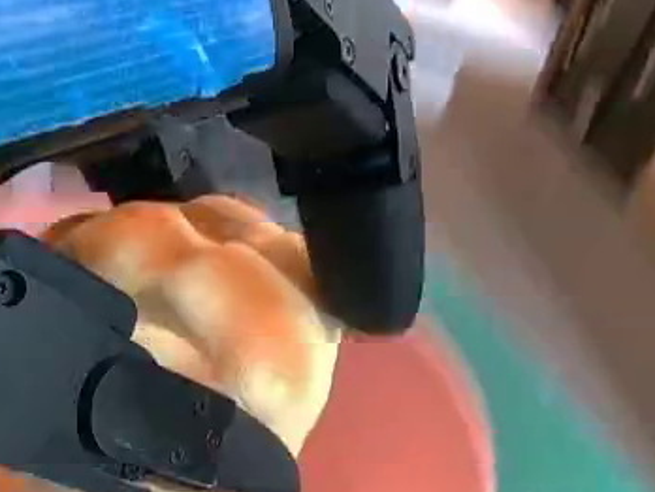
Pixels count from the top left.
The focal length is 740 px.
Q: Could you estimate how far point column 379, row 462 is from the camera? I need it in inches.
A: 9.7 in
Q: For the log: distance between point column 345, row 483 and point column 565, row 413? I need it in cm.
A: 20.8 cm
